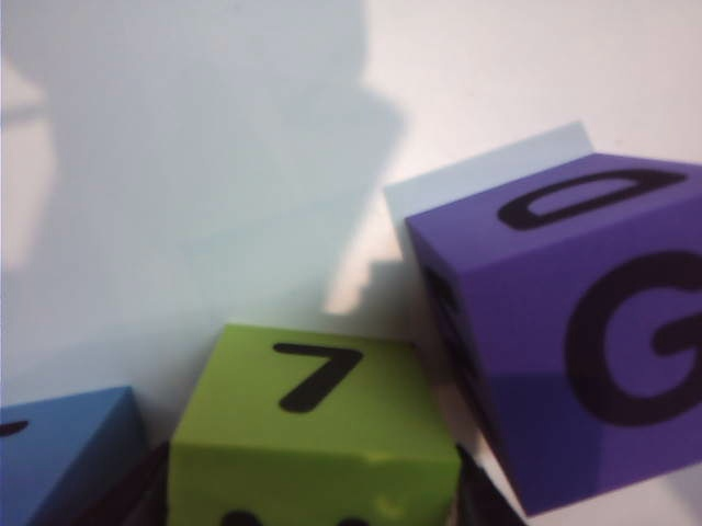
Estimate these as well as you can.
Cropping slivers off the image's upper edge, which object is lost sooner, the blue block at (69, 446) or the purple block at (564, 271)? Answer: The purple block
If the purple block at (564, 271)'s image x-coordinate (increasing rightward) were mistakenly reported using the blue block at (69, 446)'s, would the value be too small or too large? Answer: Too small
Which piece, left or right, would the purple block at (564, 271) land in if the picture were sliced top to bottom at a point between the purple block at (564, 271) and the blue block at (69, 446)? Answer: Right
